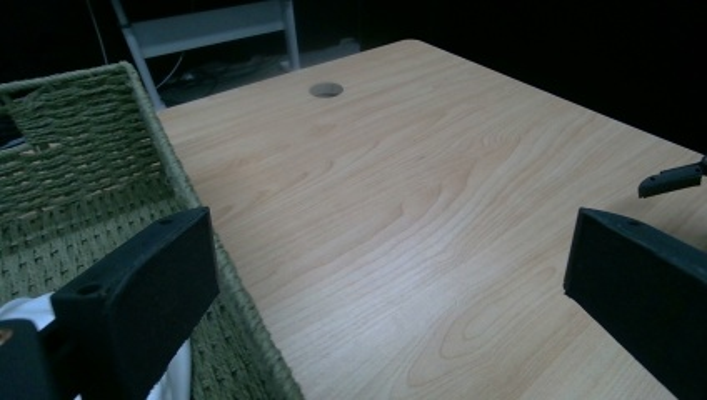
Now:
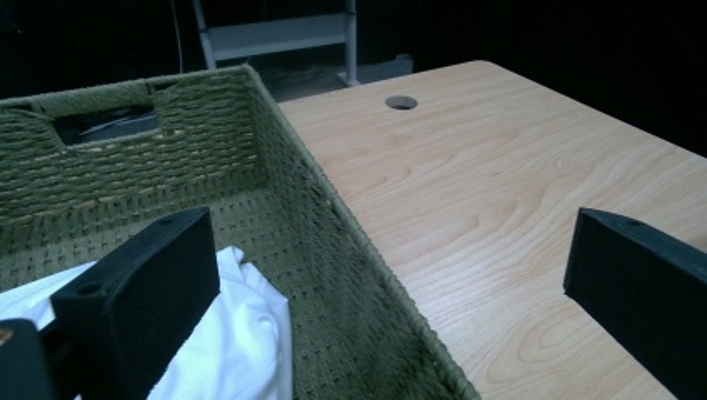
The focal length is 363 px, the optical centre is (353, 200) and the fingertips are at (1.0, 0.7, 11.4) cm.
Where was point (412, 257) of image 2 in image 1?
[331, 258]
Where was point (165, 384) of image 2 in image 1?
out of view
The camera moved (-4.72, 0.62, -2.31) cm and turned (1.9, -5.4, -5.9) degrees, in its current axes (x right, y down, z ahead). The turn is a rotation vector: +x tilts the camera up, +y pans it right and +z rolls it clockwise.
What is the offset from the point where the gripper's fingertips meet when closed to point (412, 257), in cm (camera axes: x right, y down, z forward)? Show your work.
Same point in image 1: (331, 258)
Lens distortion: small
Corrected for the turn = (331, 258) rotated by (-1.9, 5.4, 5.9) degrees = (359, 269)
Shift in x = 359 − 412 = -53 px
Pixels from centre = 359 − 353 = 6 px
Depth = (focal length × move right − pixels from centre × move ahead) / shift = (363 × (-4.72) − 6 × (-2.31)) / (-53) = (-1713.36 − (-13.86)) / (-53) = -1699.5 / (-53) = 32.1 cm
Right of the camera = (x − centre x) × depth / focal length = (412 − 353) × 32.1 / 363 = 5.2 cm
Down from the camera = (y − centre y) × depth / focal length = (257 − 200) × 32.1 / 363 = 5.0 cm
Offset = (right, down, depth) − fingertips = (5.2, 5.0, 32.1) − (1.0, 0.7, 11.4) = (4.2, 4.3, 20.7) cm
Would the fingertips close on that exact spot? no
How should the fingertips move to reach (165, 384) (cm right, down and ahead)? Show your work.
Same point in image 1: out of view, so can't triangulate
Estimated depth ≈ 18.2 cm
Right of the camera ≈ -9.6 cm
Down from the camera ≈ 9.3 cm
Offset = (right, down, depth) − fingertips = (-9.6, 9.3, 18.2) − (1.0, 0.7, 11.4) = (-10.6, 8.6, 6.8) cm
Would the fingertips close on that exact spot? no
